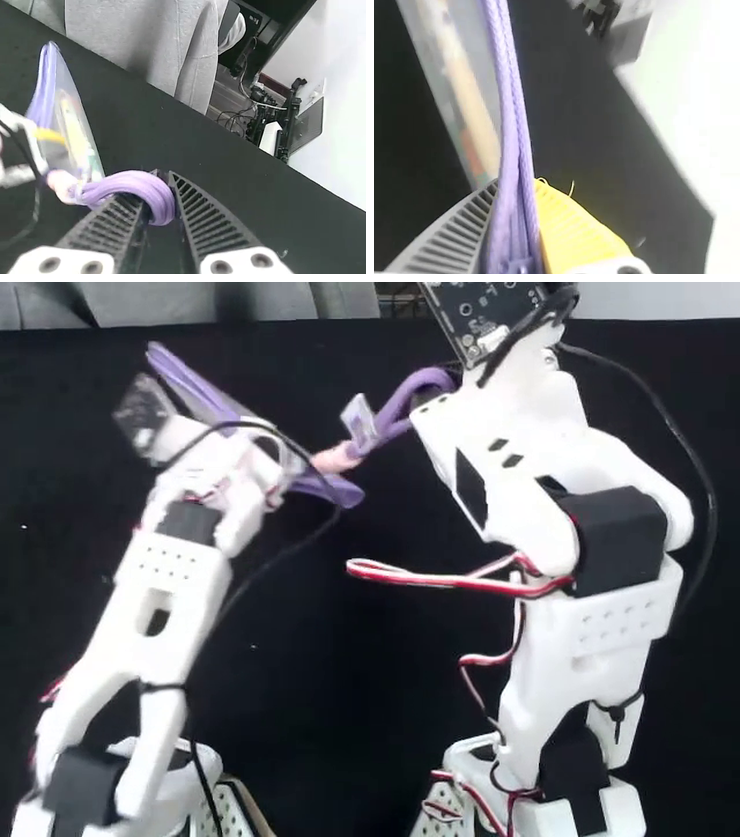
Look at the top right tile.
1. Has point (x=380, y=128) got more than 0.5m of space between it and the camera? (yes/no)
no
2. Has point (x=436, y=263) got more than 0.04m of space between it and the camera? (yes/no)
yes
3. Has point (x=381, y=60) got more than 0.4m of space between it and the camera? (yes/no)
no
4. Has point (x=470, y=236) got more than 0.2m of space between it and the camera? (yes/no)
no
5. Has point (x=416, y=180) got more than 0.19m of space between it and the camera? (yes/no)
yes
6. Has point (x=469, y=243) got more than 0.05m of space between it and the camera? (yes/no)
yes
